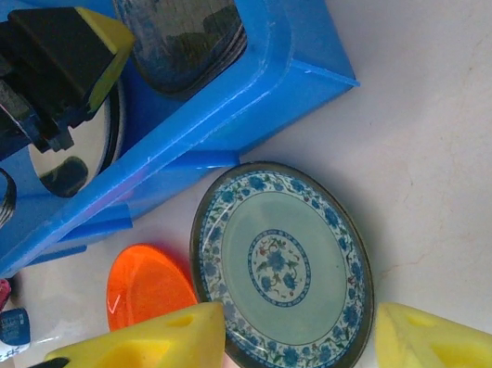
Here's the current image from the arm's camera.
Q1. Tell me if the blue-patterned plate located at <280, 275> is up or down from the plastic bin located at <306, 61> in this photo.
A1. Down.

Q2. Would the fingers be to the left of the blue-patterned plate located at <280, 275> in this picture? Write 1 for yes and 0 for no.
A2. 0

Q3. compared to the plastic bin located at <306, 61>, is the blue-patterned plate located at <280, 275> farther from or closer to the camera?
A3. Farther.

